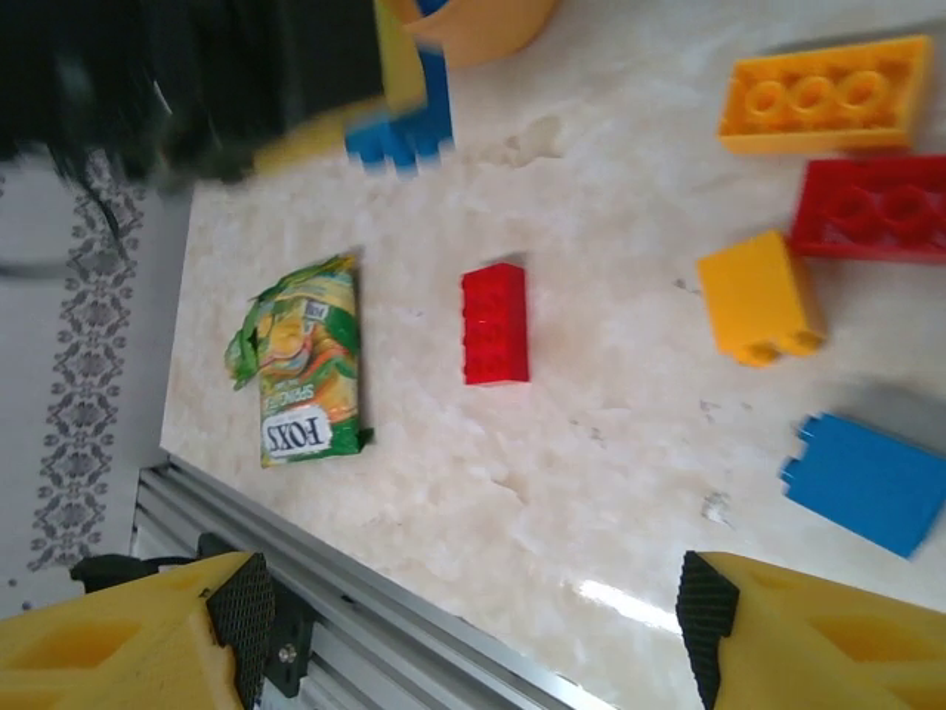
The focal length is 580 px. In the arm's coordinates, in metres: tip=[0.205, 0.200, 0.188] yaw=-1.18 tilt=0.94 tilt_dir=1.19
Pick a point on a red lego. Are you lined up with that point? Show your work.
Red lego: pixel (494, 289)
Spot straight below the gripper: (802, 502)
Offset right in the picture ≈ -0.136 m
Offset up in the picture ≈ 0.107 m
Picture right, in the arm's axes = (cos(yaw), sin(yaw)) = (cos(-1.18), sin(-1.18)) = (0.381, -0.925)
Picture up, in the arm's axes = (-sin(yaw), cos(yaw)) = (0.925, 0.381)
Move = offset right × picture right + offset up × picture up = -0.136 × (0.381, -0.925) + 0.107 × (0.925, 0.381) = (0.047, 0.167) m
Goal = tip + move = (0.205, 0.200) + (0.047, 0.167) = (0.252, 0.367) m
Length of the move = √(0.047² + 0.167²) = 0.173 m
Lined up (within 0.02 m)? 0.173 ≥ 0.02, so no
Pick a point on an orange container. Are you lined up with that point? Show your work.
Orange container: pixel (475, 30)
Spot straight below the gripper: (802, 502)
Offset right in the picture ≈ -0.126 m
Offset up in the picture ≈ 0.243 m
Picture right, in the arm's axes = (cos(yaw), sin(yaw)) = (cos(-1.18), sin(-1.18)) = (0.381, -0.925)
Picture up, in the arm's axes = (-sin(yaw), cos(yaw)) = (0.925, 0.381)
Move = offset right × picture right + offset up × picture up = -0.126 × (0.381, -0.925) + 0.243 × (0.925, 0.381) = (0.177, 0.209) m
Goal = tip + move = (0.205, 0.200) + (0.177, 0.209) = (0.382, 0.409) m
Length of the move = √(0.177² + 0.209²) = 0.274 m
Lined up (within 0.02 m)? 0.274 ≥ 0.02, so no
